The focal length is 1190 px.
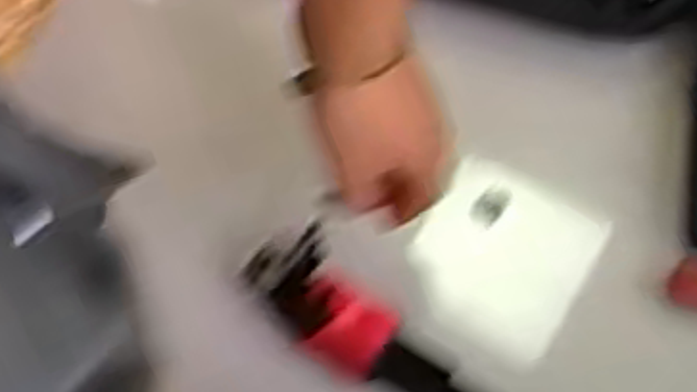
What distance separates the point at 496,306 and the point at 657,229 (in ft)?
0.391

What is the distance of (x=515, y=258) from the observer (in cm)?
73.1

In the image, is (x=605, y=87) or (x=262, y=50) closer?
(x=605, y=87)

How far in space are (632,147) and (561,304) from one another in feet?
0.348

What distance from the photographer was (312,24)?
498 mm

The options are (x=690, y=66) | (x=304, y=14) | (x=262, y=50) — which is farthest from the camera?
(x=262, y=50)

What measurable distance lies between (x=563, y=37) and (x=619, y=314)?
0.537 feet

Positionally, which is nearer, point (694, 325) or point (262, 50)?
point (694, 325)

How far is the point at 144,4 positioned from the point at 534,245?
1.016 ft

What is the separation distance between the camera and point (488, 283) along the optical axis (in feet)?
2.443

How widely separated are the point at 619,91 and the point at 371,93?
223mm

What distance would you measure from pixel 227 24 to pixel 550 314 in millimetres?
280

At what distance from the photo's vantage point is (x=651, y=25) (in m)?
0.672

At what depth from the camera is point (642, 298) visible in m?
0.683

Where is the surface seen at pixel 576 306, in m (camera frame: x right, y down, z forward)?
(0.136, 0.066, 0.706)

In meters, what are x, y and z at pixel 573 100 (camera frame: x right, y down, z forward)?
(0.129, -0.055, 0.686)

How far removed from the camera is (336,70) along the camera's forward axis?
496 millimetres

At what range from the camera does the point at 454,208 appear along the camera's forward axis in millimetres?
750

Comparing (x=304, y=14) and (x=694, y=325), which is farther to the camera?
(x=694, y=325)

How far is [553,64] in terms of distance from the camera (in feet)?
2.284

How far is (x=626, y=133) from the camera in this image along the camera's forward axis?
2.200 feet

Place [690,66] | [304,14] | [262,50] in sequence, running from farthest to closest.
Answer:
[262,50] → [690,66] → [304,14]

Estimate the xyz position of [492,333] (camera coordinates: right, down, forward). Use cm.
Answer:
(9.1, 8.6, 74.8)
